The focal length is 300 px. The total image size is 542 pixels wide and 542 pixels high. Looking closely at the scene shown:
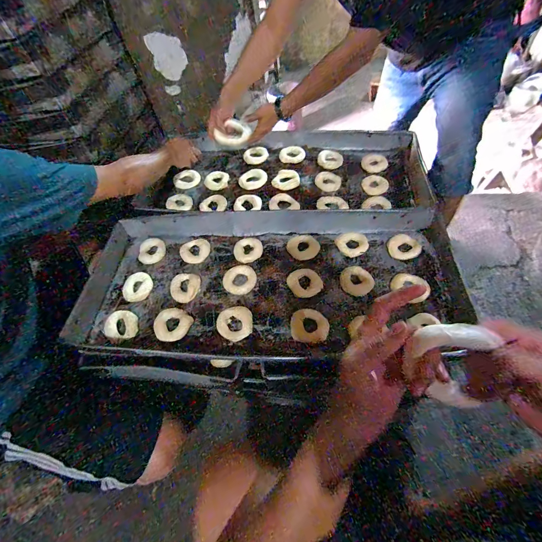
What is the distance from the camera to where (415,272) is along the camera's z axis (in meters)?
0.712

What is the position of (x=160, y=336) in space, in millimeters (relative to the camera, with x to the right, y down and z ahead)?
(-236, 140, 653)

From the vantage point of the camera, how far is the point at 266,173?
942 mm

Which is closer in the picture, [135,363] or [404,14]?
[135,363]

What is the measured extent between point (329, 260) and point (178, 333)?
38.8 centimetres

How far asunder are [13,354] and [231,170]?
758 mm

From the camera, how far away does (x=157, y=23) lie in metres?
0.885

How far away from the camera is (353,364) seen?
596mm

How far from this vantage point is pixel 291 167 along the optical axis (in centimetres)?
96.8

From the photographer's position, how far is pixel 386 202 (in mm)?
850

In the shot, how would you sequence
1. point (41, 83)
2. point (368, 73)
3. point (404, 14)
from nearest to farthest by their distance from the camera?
1. point (41, 83)
2. point (404, 14)
3. point (368, 73)

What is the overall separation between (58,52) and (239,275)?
0.684 meters

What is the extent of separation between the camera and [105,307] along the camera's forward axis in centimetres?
74.1

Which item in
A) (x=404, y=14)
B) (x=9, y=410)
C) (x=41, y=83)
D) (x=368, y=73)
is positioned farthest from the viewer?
(x=368, y=73)

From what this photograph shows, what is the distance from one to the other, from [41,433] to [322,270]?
2.093 feet

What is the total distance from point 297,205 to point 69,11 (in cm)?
73.3

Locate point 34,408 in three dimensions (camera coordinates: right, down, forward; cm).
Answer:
(-43.7, 25.4, 56.2)

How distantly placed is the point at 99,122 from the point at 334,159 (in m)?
0.691

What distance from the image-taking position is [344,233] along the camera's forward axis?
0.777 m

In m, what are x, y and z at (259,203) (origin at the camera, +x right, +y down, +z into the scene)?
(-0.032, -0.194, 0.878)

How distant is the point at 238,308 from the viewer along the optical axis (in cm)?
67.8

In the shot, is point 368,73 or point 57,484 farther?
point 368,73

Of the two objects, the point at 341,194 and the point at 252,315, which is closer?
the point at 252,315
